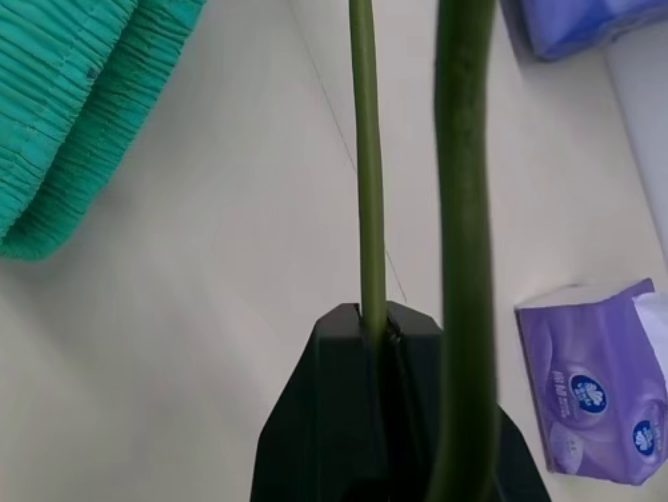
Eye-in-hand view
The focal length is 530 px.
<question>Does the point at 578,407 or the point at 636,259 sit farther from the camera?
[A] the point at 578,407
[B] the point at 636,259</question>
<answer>[B] the point at 636,259</answer>
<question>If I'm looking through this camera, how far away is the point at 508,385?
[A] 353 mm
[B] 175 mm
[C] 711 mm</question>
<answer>[A] 353 mm</answer>
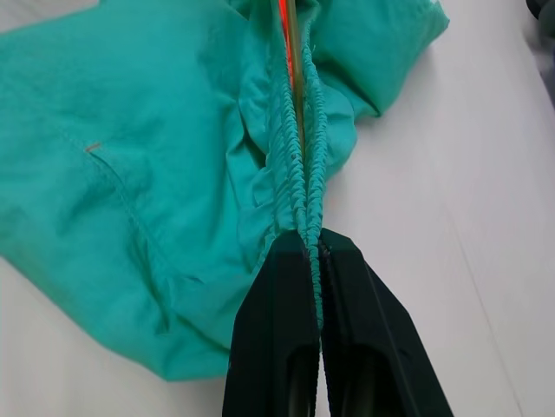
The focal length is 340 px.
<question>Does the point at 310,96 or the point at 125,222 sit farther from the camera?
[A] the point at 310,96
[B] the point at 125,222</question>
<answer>[B] the point at 125,222</answer>
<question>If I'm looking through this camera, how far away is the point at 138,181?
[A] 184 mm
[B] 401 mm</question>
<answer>[A] 184 mm</answer>
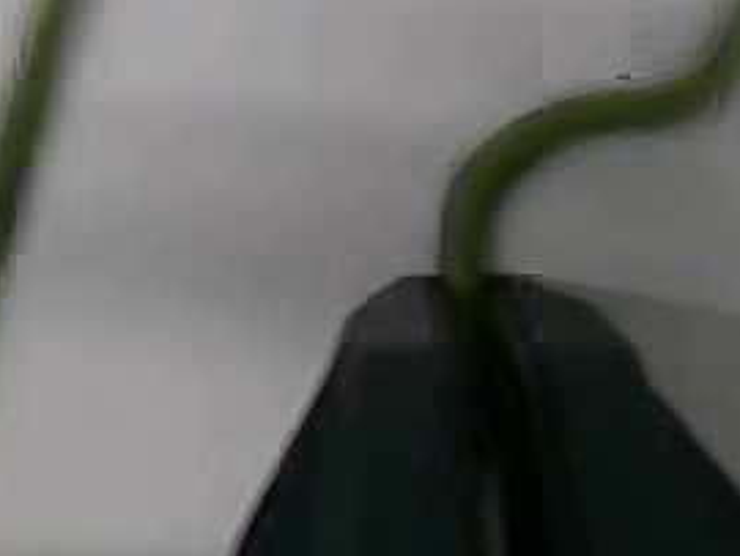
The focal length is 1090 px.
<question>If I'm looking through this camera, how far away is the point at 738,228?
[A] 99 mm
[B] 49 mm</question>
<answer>[A] 99 mm</answer>
